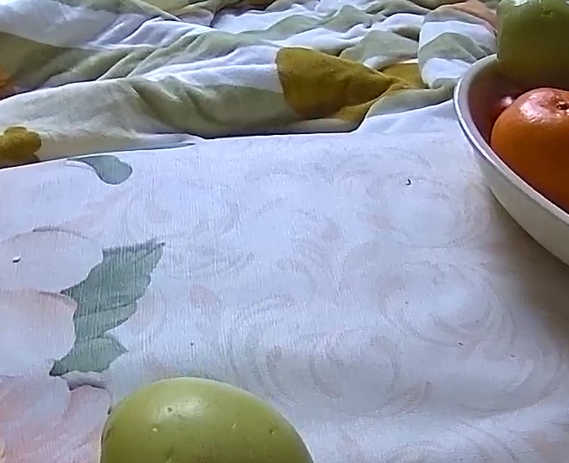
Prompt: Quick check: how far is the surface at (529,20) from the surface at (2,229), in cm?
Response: 25.4cm

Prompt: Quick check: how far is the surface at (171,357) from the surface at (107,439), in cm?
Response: 7.9cm

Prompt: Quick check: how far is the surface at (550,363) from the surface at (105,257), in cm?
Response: 16.7cm

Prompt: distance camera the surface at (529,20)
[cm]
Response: 26.5cm

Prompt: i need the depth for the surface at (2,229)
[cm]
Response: 25.2cm

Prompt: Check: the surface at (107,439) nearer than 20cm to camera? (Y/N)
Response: Y

